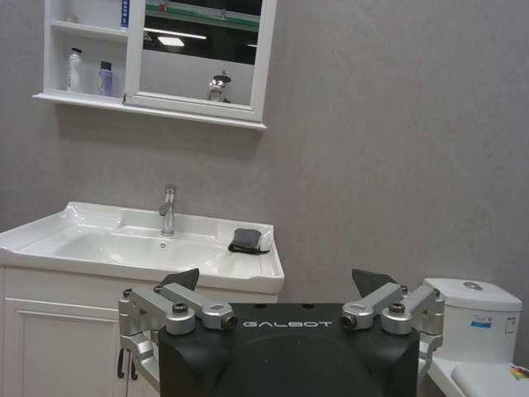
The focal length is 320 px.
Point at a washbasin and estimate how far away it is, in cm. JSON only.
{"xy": [96, 239], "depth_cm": 112.9}
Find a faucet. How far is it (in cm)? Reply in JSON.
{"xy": [168, 207], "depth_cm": 118.1}
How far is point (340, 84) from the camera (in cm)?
122.4
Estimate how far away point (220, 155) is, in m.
1.252
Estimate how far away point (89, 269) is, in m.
0.829
